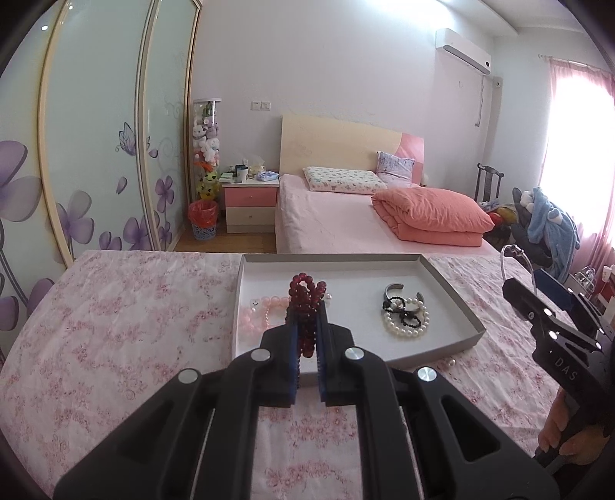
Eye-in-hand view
[request] The surface at x=381, y=144 vs the surface at x=362, y=306, which is nearer the lens?
[reply] surface at x=362, y=306
[request] Measure how far the surface at x=167, y=264 and the surface at x=362, y=306 are from each other. Answer in cm. Number only.
[reply] 33.2
[request] How far is the surface at x=342, y=294 from where the picture was taken? Answer in cm. Number only.
[reply] 34.6
[request] Would the surface at x=167, y=264 be more than 21 cm from the camera in this shot? (Y/N)
[reply] Y
